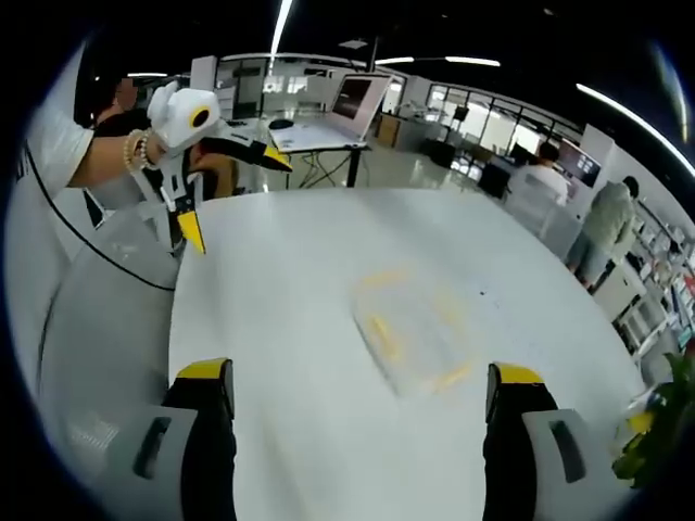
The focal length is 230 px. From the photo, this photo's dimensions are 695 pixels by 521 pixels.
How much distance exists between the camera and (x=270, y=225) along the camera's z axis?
0.504 m

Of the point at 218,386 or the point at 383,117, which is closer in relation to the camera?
the point at 218,386

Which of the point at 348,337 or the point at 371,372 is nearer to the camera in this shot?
the point at 371,372

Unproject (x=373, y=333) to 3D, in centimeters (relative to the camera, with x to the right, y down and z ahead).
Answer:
(2.6, 10.6, 33.9)

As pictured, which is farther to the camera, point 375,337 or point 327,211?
point 327,211

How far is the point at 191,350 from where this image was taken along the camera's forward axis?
0.254 meters

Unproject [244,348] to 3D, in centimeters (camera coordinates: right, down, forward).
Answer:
(-15.6, 11.9, 28.0)

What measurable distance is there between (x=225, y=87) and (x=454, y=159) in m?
5.475

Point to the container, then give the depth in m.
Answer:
[417, 326], 0.362 m

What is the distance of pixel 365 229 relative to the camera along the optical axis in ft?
1.807

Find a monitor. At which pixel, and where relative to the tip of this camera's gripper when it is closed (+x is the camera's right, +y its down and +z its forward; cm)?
[353,103], offset (-2.1, -61.8, 53.7)

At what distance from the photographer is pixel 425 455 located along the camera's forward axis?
0.205m

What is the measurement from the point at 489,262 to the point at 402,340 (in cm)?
37.8

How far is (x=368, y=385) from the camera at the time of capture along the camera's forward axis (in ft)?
0.904

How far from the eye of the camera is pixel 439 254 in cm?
52.9

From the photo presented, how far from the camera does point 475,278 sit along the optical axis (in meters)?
0.483

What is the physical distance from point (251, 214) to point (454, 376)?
556mm

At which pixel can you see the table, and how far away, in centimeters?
(282,314), 33.7 centimeters

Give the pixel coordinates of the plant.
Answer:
(657, 434)

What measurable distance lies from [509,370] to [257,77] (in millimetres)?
5979

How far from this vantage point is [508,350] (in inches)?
13.50
